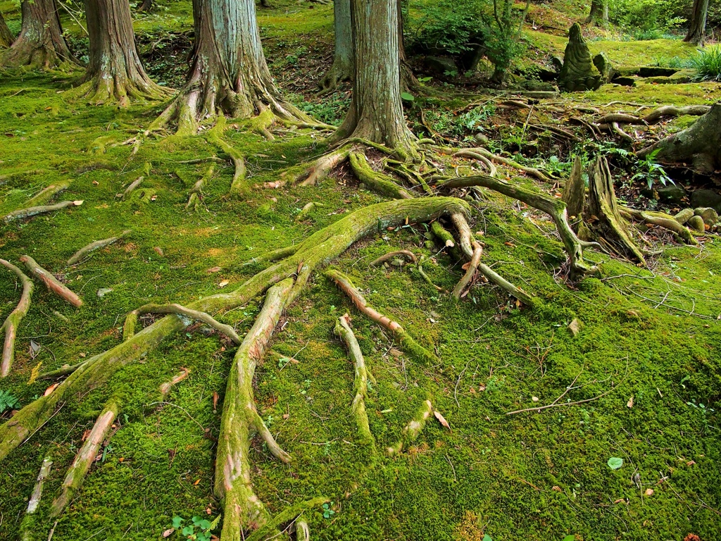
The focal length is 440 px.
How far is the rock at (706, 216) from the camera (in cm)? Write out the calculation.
Edge pixels: (697, 207), (716, 224)
Real size: about 36.4 cm
Size in the image = sqrt((716 - 697)^2 + (224 - 207)^2) = 25 px
Depth = focal length * real size / size in the image = 440 * 36.4 / 25 = 640.6 cm
